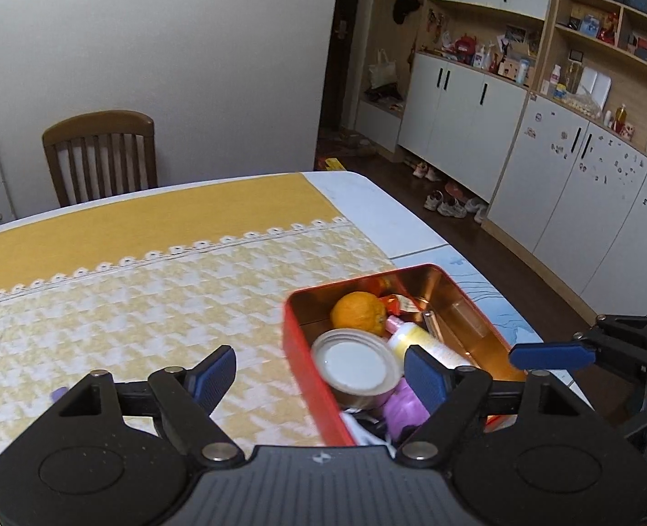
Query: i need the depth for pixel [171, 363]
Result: ~29.8 cm
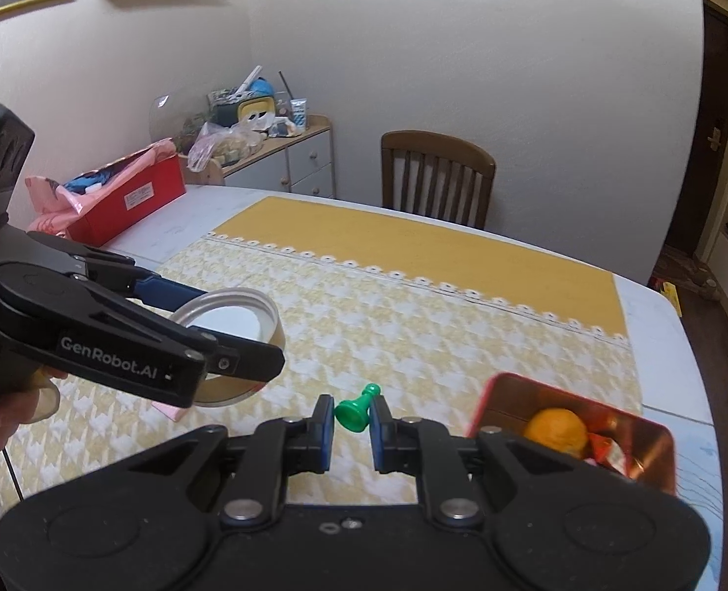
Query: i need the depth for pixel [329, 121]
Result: ~125.4 cm
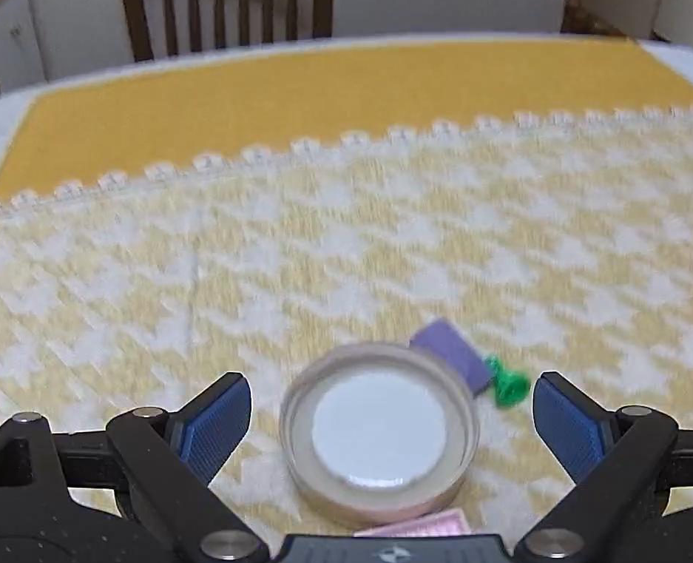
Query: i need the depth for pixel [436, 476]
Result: ~19.3 cm
